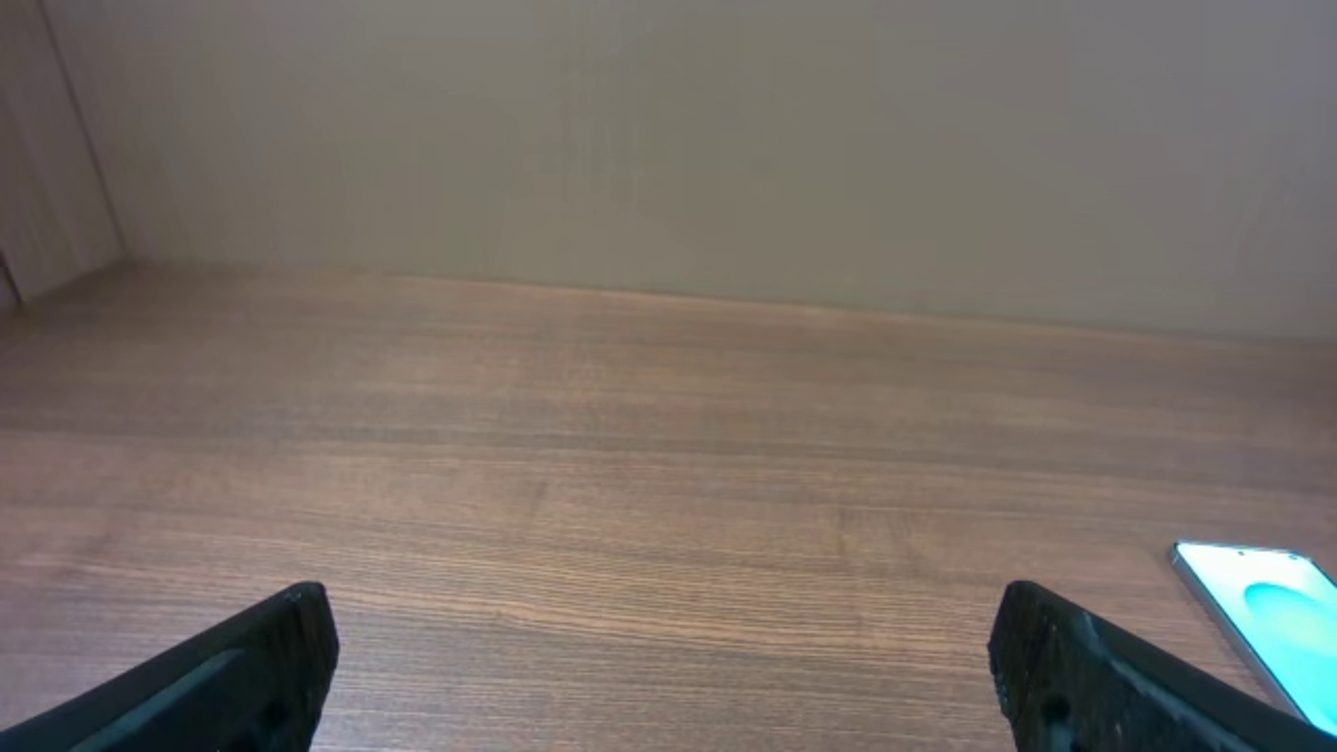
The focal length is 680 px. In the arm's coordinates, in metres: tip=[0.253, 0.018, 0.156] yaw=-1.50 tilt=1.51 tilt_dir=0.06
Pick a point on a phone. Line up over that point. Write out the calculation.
Phone: pixel (1264, 592)
Spot straight below the gripper: below the image
Error right in the image ≈ 0.308 m
Error up in the image ≈ 0.170 m
Image right, in the arm's axes = (cos(yaw), sin(yaw)) = (cos(-1.50), sin(-1.50)) = (0.071, -0.997)
Image up, in the arm's axes = (-sin(yaw), cos(yaw)) = (0.997, 0.071)
Move = error right · image right + error up · image up = 0.308 · (0.071, -0.997) + 0.170 · (0.997, 0.071) = (0.191, -0.295) m
New position = tip + move = (0.253, 0.018) + (0.191, -0.295) = (0.444, -0.277) m
Length of the move = √(0.191² + (-0.295)²) = 0.351 m
Lined up before the move (within 0.02 m)? 0.351 ≥ 0.02, so no
